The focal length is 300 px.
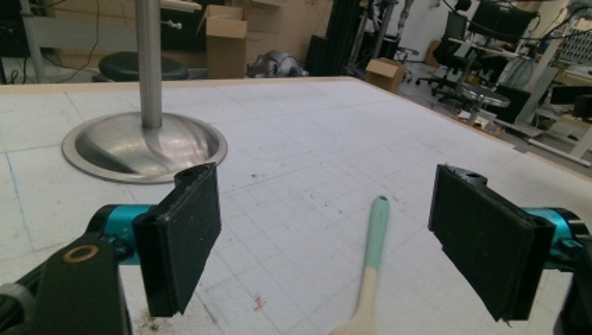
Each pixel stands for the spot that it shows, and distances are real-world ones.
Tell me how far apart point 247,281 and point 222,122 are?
24.0 centimetres

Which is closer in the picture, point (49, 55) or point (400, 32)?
point (49, 55)

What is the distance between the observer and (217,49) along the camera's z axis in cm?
216.7

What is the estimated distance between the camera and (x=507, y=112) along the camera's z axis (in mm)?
2987

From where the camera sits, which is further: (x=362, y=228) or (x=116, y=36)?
(x=116, y=36)

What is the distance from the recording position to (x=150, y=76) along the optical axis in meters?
0.27

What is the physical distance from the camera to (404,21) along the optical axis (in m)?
3.45

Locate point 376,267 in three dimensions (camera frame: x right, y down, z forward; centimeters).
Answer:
(5.9, 7.4, 22.4)

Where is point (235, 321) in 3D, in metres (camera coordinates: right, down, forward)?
(-0.034, 0.086, 0.167)

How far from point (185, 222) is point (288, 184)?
221 millimetres

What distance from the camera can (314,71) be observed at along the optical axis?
3.18 meters

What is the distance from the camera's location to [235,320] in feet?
0.55

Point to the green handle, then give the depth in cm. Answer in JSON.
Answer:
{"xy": [376, 233], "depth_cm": 25.4}

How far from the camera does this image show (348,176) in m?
0.33

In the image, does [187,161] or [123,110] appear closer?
[187,161]

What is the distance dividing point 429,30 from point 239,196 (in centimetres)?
433.6

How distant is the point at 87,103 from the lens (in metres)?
0.35

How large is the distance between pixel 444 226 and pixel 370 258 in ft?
0.47
